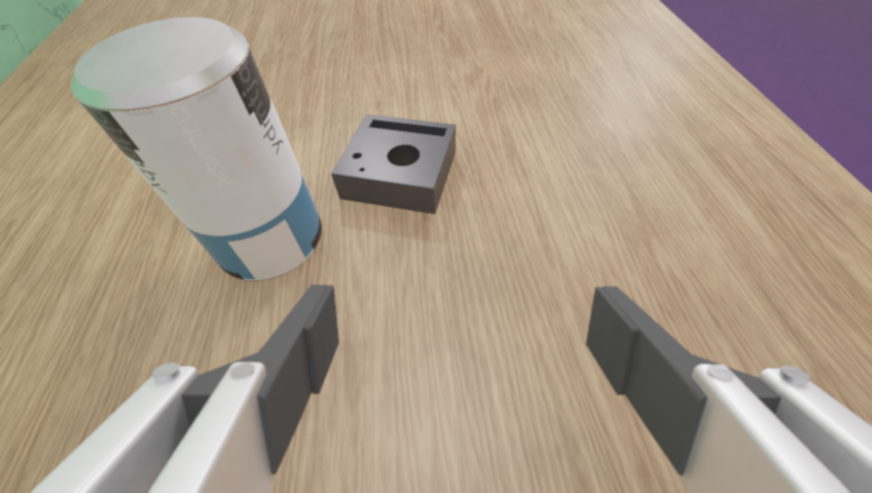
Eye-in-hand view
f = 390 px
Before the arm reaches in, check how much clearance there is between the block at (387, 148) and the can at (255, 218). ~1.9 centimetres
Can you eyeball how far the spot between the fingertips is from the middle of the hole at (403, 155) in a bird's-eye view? ~15.1 centimetres
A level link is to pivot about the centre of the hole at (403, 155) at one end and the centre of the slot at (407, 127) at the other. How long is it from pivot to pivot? ~2.9 centimetres
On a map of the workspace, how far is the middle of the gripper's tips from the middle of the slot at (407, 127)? ~17.9 centimetres
